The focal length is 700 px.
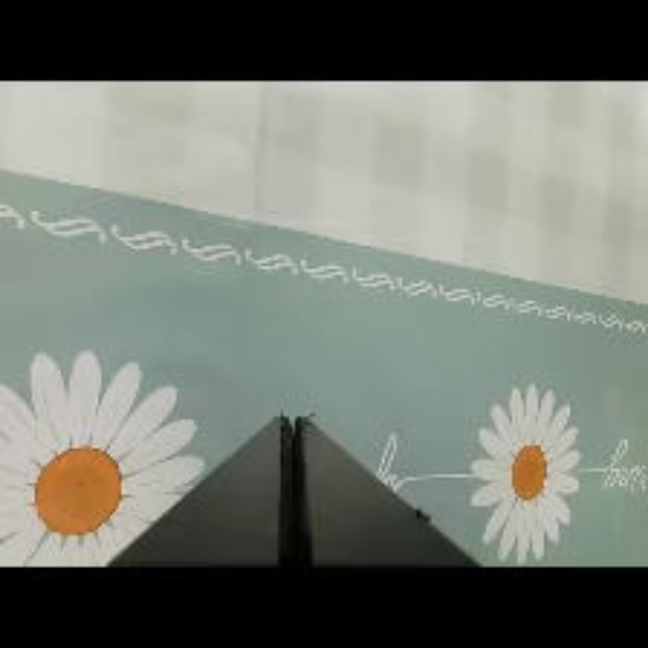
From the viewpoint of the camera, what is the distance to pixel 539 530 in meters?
0.48

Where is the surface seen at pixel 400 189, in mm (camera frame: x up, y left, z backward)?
(84, -57, -401)

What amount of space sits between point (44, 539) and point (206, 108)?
0.21 metres

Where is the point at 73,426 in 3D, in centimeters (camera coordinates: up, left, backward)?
(-3.9, 9.7, -29.5)

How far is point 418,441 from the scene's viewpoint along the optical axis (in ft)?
1.35

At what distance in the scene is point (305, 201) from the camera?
1.190ft

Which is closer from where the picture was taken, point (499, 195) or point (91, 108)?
point (91, 108)

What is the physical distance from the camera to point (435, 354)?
41.8 cm

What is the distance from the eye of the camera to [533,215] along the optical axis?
1.542ft

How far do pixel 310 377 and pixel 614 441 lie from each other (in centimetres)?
29.0

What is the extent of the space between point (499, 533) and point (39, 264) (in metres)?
0.33

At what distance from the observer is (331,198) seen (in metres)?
0.37

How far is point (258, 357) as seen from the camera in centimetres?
34.8

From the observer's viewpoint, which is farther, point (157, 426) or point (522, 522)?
point (522, 522)

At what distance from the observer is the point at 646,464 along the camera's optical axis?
0.55 m

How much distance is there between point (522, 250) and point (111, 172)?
0.28 meters

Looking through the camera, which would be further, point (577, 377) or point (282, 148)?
point (577, 377)

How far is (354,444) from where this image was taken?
0.38 metres

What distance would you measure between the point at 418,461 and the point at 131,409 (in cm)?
18.1

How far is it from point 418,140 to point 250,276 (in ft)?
0.47

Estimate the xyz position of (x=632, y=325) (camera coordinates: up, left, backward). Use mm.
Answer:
(8, -257, -541)
